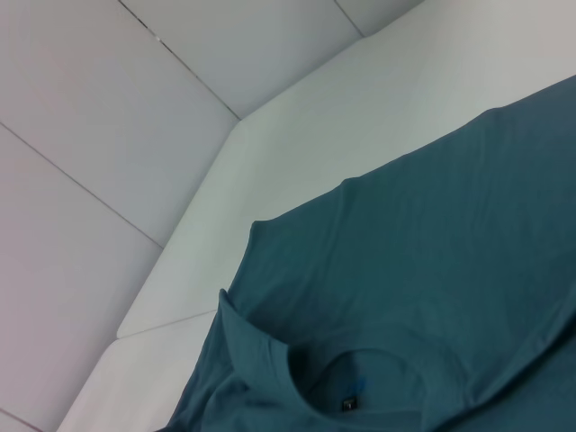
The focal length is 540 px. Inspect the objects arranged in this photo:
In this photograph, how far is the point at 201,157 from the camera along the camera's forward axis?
3.936ft

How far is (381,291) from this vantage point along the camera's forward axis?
0.501 metres

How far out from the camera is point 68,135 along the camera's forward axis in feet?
3.340

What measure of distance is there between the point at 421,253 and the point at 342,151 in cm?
30.1

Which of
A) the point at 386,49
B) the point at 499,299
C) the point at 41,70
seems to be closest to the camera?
the point at 499,299

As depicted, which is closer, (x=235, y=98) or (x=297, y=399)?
(x=297, y=399)

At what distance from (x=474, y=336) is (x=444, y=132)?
0.916ft

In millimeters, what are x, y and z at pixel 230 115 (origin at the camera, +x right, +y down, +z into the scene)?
(-146, -240, 1276)

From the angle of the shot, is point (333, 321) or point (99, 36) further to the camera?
point (99, 36)

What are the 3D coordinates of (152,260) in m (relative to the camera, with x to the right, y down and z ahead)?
(-0.275, 0.083, 1.070)

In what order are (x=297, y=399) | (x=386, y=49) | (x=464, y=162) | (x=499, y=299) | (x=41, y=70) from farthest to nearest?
(x=41, y=70), (x=386, y=49), (x=464, y=162), (x=297, y=399), (x=499, y=299)

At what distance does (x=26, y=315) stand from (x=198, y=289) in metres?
0.312

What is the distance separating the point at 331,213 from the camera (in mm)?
667

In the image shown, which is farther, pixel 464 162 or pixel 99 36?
pixel 99 36

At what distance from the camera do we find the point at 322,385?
1.558 ft

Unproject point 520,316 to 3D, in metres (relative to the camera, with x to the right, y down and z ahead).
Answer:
(0.155, 0.067, 0.375)

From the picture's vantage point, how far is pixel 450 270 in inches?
17.87

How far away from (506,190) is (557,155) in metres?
0.048

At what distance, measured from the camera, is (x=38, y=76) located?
1.005m

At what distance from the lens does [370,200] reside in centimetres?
62.1

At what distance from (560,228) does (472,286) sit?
0.075m

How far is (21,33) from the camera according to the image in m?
1.001

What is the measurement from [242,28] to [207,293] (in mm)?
575
